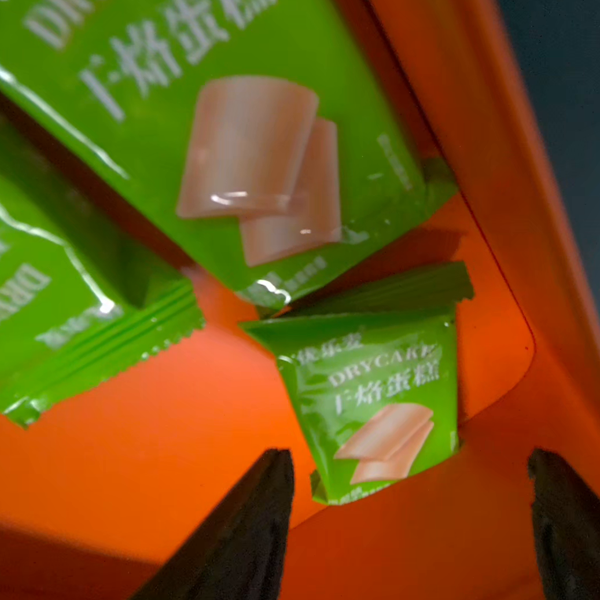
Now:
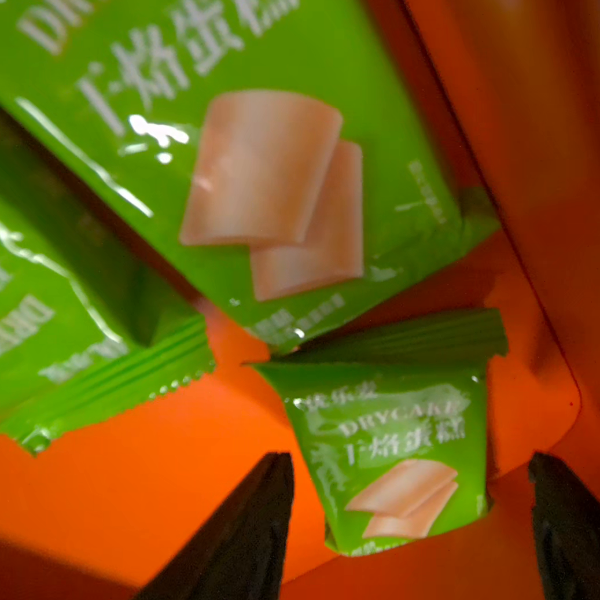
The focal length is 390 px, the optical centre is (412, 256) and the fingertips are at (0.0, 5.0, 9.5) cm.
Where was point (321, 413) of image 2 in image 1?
[311, 366]
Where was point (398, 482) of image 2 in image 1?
[381, 427]
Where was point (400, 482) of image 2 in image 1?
[383, 427]
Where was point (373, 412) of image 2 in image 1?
[359, 361]
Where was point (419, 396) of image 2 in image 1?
[398, 343]
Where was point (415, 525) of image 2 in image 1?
[397, 467]
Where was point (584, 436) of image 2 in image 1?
[540, 376]
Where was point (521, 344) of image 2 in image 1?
[483, 290]
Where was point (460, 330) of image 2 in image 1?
[431, 281]
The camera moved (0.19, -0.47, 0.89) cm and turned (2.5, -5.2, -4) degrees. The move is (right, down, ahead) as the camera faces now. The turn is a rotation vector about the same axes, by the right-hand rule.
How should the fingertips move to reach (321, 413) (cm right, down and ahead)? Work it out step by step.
Same point in image 1: (311, 366)
Lens distortion: small
Without the rotation = (311, 366) rotated by (-2.5, 5.2, 4) degrees = (339, 376)
Disparity in y = 376 - 413 = -37 px
Pixels from centre = 376 - 256 = 120 px
Depth = (focal length * move down - pixels from centre * move ahead) / disparity = (390 * (-0.47) - 120 * 0.89) / (-37) = (-183.3 - 106.8) / (-37) = -290.1 / (-37) = 7.8 cm
Right of the camera ≈ -1.8 cm
Down from the camera ≈ 3.0 cm
Offset = (right, down, depth) - fingertips = (-1.8, 3.0, 7.8) - (0.0, 5.0, 9.5) = (-1.8, -2.0, -1.7) cm
Between the fingers? no
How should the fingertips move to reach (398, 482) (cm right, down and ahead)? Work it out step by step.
Same point in image 1: (381, 427)
Lens distortion: small
Without the rotation = (381, 427) rotated by (-2.5, 5.2, 4) degrees = (404, 445)
Disparity in y = 445 - 482 = -37 px
Pixels from centre = 445 - 256 = 189 px
Depth = (focal length * move down - pixels from centre * move ahead) / disparity = (390 * (-0.47) - 189 * 0.89) / (-37) = (-183.3 - 168.21) / (-37) = -351.51 / (-37) = 9.5 cm
Right of the camera ≈ -0.3 cm
Down from the camera ≈ 5.2 cm
Offset = (right, down, depth) - fingertips = (-0.3, 5.2, 9.5) - (0.0, 5.0, 9.5) = (-0.3, 0.2, 0.0) cm
Between the fingers? yes
